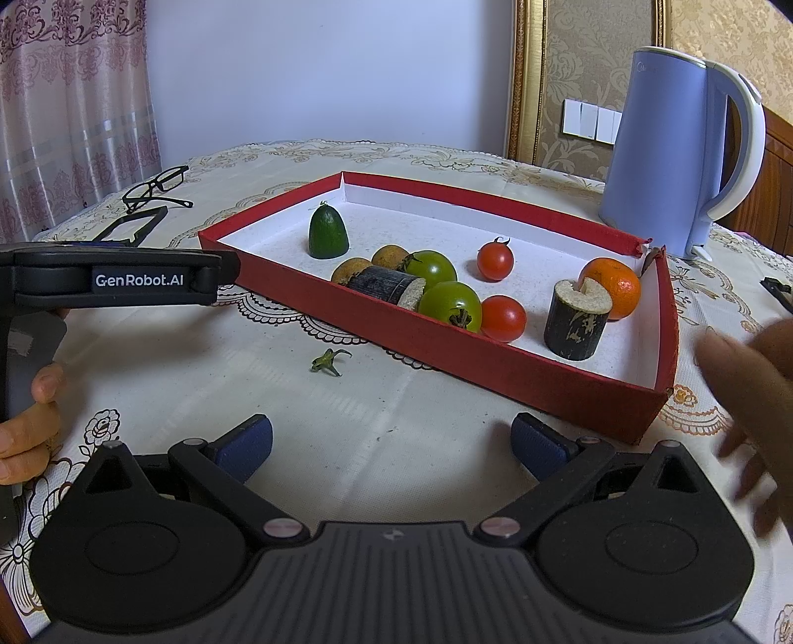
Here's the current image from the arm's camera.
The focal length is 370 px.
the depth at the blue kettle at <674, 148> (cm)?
26.0cm.
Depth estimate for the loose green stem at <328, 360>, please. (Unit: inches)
7.4in.
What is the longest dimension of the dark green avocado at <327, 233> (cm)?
4.2cm.
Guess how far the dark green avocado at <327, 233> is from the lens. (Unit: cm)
26.4cm.
